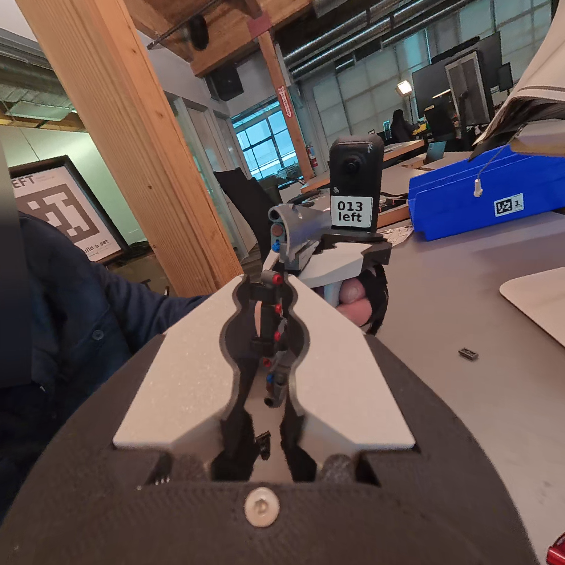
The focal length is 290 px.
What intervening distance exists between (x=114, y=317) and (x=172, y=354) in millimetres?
387

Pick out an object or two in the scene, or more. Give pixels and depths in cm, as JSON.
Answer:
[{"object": "bench", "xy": [483, 390], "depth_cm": 26.4}, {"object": "booklet stand", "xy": [558, 303], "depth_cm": 32.9}, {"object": "blue bin", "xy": [498, 197], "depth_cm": 55.8}]

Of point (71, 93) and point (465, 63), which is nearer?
point (71, 93)

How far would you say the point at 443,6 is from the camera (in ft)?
18.008

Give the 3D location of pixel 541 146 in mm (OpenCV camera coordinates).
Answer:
(239, -124, 300)

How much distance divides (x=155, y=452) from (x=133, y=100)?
87.6cm

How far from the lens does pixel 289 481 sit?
0.242m

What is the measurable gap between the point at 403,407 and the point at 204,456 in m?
0.050

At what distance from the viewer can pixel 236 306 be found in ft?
0.347

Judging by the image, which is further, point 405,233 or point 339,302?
point 405,233

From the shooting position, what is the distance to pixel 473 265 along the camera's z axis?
473 millimetres

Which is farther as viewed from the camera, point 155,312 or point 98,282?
point 155,312

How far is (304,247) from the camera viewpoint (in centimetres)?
17.1

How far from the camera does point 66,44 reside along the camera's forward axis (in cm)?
69.4

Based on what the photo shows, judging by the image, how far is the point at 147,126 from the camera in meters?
0.737

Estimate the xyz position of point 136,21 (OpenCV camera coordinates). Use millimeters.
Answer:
(-1690, -2952, 3510)

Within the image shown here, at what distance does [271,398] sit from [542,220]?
592mm

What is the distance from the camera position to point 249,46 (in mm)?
4869
